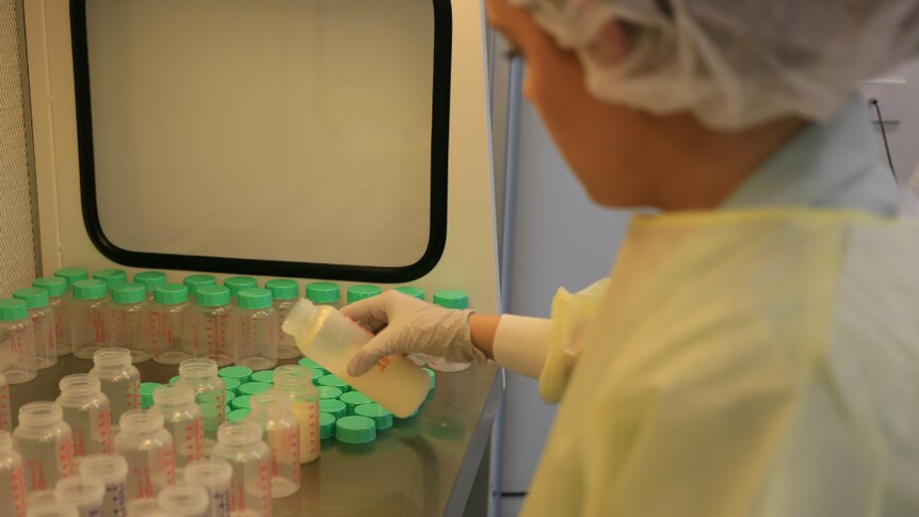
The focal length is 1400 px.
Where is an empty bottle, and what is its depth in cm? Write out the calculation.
Pixel: (278, 439)
Opposite edges: (269, 391), (290, 494)
Size in the image = √((290 - 269)² + (494 - 391)²) = 105 px
Physical size ≈ 9.2 cm
Distance from the camera = focal length × physical size / size in the image = 1400 × 9.2 / 105 = 122.7 cm
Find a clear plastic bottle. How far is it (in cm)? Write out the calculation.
Pixel: (340, 349)
Opposite edges: (290, 312), (421, 402)
Size in the image = √((421 - 290)² + (402 - 312)²) = 159 px
Physical size ≈ 15.3 cm
Distance from the camera = focal length × physical size / size in the image = 1400 × 15.3 / 159 = 134.7 cm
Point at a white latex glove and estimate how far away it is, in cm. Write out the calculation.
Pixel: (409, 330)
Opposite edges: (341, 312), (470, 337)
Size in the image = √((470 - 341)² + (337 - 312)²) = 131 px
Physical size ≈ 12.7 cm
Distance from the camera = focal length × physical size / size in the image = 1400 × 12.7 / 131 = 135.7 cm
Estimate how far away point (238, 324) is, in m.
1.536
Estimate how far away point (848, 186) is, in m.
0.900
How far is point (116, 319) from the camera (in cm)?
154.3
